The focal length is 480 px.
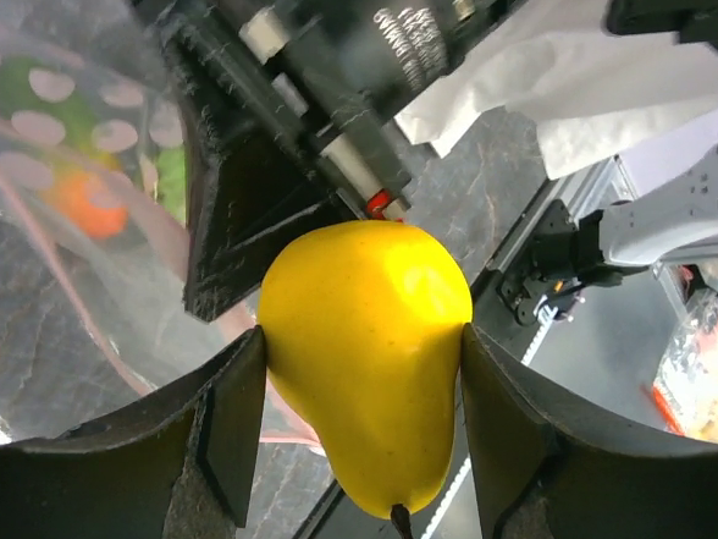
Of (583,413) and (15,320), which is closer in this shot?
(583,413)

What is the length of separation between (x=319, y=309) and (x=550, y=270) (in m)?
0.564

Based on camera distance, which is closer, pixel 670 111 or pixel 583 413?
pixel 583 413

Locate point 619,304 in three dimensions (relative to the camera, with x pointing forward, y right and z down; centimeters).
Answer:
(78.6, 43.7, 5.9)

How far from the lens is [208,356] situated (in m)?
0.405

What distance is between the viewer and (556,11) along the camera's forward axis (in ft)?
1.409

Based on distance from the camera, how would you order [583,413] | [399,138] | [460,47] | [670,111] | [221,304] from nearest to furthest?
[583,413] → [460,47] → [221,304] → [670,111] → [399,138]

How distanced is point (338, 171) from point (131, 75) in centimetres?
32.3

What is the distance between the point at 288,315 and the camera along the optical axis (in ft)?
0.433

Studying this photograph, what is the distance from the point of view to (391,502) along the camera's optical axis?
12.4 centimetres

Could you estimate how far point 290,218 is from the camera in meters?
0.182

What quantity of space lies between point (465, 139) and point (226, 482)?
0.576 metres

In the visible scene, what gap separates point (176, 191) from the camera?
40.2 centimetres

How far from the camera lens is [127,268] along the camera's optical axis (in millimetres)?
376

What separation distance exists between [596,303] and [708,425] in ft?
1.447

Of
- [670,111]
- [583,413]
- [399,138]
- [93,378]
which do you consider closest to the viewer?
[583,413]

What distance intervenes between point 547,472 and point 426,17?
124 millimetres

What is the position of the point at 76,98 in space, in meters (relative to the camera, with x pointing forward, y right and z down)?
(0.367, -0.215, -0.130)

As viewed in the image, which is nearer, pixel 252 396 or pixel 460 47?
pixel 252 396

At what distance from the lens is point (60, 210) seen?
0.354 metres

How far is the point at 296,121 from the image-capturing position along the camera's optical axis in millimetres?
143

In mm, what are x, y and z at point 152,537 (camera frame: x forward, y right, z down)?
(66, -29, 38)

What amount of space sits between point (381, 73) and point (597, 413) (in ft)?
0.362
